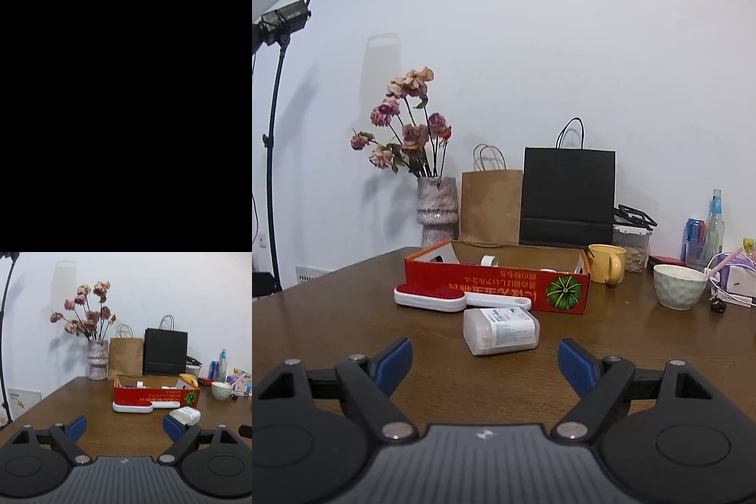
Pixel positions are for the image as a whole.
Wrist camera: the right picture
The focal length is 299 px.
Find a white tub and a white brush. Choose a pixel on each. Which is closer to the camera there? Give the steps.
White tub: pixel (500, 329), depth: about 35.5 cm
White brush: pixel (431, 298), depth: about 47.7 cm
Compare the depths: 35.5 < 47.7
Closer to the camera: white tub
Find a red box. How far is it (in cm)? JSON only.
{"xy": [496, 289], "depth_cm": 50.2}
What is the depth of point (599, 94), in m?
0.74
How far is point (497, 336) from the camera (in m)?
0.35
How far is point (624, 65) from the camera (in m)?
0.69
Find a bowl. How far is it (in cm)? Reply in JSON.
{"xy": [680, 286], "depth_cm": 46.3}
